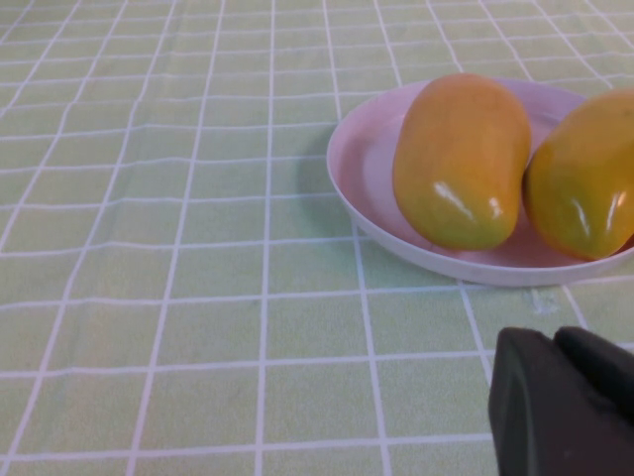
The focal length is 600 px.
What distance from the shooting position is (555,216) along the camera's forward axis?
0.272 m

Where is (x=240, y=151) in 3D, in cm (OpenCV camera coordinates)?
(-4.7, -6.1, 38.6)

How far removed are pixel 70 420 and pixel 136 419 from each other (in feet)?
0.087

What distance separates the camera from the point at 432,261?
280 mm

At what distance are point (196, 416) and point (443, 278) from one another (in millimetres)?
133

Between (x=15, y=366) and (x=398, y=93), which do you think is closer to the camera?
(x=15, y=366)

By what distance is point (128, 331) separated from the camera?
0.278m

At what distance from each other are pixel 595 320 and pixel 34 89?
16.57 inches

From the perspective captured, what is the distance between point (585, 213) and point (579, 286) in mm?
41

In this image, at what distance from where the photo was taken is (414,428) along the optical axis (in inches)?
9.23

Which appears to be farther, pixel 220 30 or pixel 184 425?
pixel 220 30

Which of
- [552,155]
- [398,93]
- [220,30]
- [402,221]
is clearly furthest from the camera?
[220,30]

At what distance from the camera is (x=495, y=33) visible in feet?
1.641

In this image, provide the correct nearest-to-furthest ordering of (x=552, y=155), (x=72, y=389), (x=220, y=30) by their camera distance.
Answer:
(x=72, y=389)
(x=552, y=155)
(x=220, y=30)

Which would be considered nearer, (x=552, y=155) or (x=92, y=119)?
(x=552, y=155)

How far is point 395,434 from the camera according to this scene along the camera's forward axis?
0.233 meters

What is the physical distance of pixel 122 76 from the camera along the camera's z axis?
1.553 feet

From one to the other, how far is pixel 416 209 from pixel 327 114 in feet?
0.521

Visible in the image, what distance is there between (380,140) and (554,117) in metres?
0.112

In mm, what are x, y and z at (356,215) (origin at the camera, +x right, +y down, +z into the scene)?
(22, -15, 304)

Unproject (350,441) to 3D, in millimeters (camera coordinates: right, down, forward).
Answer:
(14, 75, 231)

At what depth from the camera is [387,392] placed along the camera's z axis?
24.7cm

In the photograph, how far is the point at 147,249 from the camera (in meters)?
0.320
